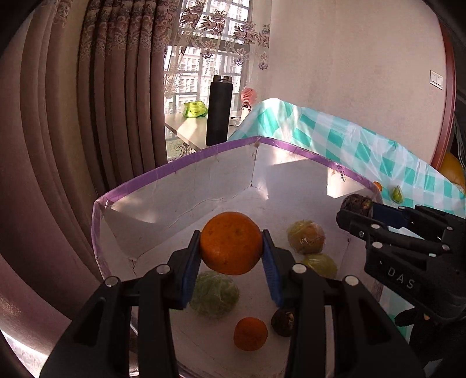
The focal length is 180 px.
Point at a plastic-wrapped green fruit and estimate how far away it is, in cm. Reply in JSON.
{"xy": [321, 263], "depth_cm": 20.8}
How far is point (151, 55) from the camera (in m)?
0.500
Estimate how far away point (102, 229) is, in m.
0.141
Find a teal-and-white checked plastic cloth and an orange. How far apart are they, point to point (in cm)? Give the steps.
Teal-and-white checked plastic cloth: at (374, 156), depth ≈ 47.3 cm
Orange: at (230, 238), depth ≈ 10.1 cm
Difference in the image plane ≈ 51.8 cm
Depth difference = 47.3 − 10.1 = 37.2 cm
Distance = √(difference in the image plane² + depth difference²) = √(51.8² + 37.2²) = 63.8 cm
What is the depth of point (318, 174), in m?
0.298
